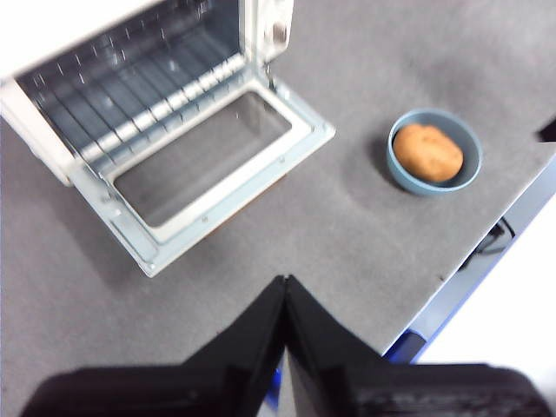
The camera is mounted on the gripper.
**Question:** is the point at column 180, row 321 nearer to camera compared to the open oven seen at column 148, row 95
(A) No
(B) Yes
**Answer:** (B)

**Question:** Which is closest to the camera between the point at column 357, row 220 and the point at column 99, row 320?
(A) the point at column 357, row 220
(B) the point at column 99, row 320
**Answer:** (B)

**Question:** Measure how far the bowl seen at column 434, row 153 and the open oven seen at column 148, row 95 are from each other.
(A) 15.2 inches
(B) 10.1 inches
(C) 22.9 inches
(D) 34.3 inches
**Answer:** (A)

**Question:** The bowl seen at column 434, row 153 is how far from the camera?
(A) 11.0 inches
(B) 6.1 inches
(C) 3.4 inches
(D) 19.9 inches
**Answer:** (D)

